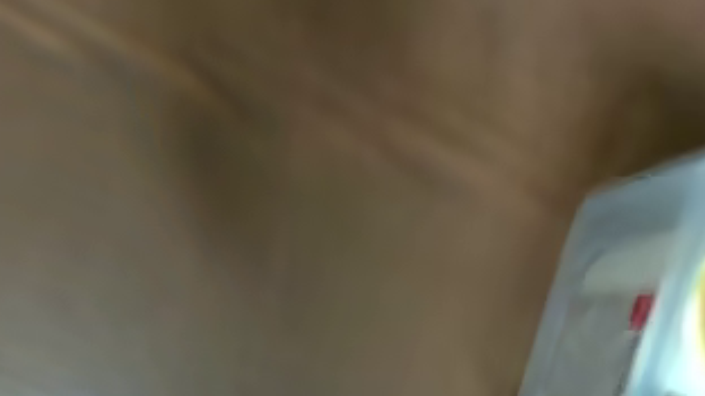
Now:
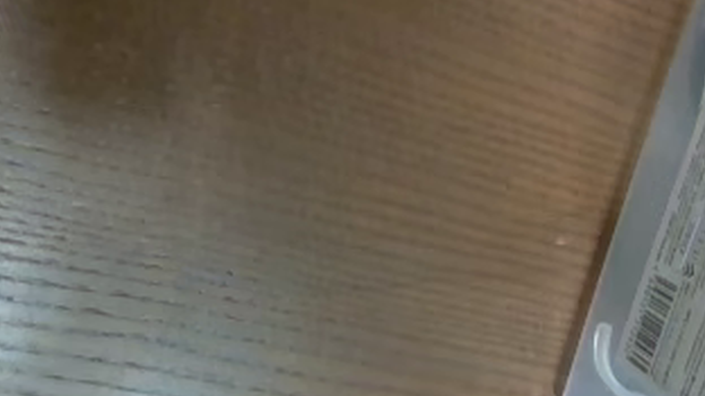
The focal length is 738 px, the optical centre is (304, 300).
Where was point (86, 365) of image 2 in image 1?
out of view
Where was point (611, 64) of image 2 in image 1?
[510, 287]
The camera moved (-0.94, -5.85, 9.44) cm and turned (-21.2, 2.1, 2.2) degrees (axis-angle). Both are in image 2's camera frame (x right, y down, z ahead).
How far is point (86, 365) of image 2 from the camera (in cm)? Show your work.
Same point in image 1: out of view, so can't triangulate
Estimated depth ≈ 19.6 cm
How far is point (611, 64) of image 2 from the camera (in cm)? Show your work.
Same point in image 1: (510, 287)
Lens distortion: small
Without the rotation = (510, 287) rotated by (21.2, -2.1, -2.2) degrees = (490, -8)
Shift in x = 490 - 611 = -121 px
Pixels from centre = 490 - 304 = 186 px
Depth = (focal length × move right - pixels from centre × move ahead) / shift = (738 × (-0.94) - 186 × 9.44) / (-121) = (-693.72 - 1755.84) / (-121) = -2449.56 / (-121) = 20.2 cm
